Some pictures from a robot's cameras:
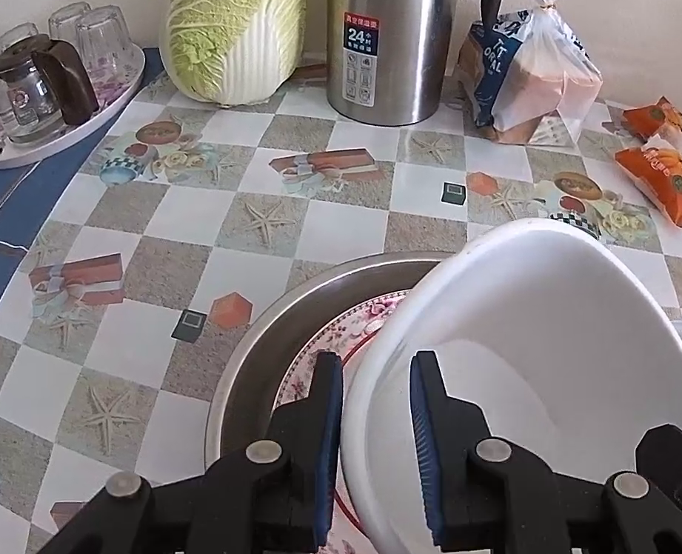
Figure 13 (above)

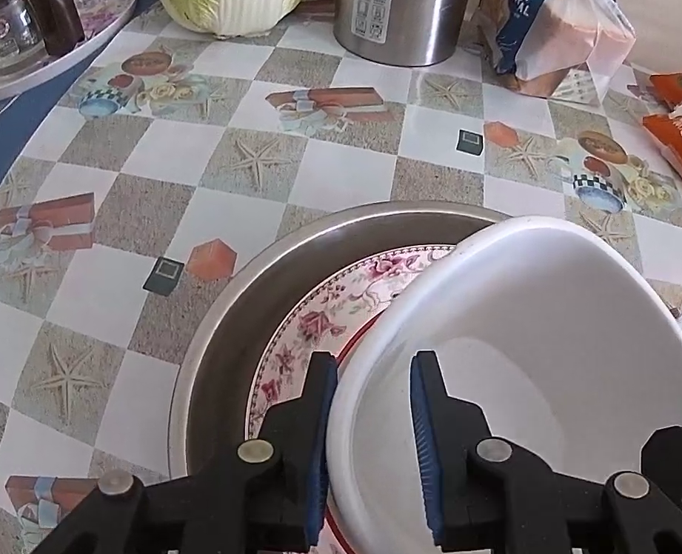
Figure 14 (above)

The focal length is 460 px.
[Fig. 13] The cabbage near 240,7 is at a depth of 34.2 cm.
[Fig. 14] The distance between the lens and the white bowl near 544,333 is 13.6 cm.
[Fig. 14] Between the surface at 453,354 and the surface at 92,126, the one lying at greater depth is the surface at 92,126.
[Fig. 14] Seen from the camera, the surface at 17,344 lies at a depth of 23.4 cm.
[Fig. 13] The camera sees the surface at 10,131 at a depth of 40.8 cm.
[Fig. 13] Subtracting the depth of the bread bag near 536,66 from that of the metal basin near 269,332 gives -10.4 cm.
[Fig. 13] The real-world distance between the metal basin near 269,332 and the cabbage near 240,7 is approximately 28.8 cm.
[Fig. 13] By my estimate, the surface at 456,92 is 48.8 cm from the camera.
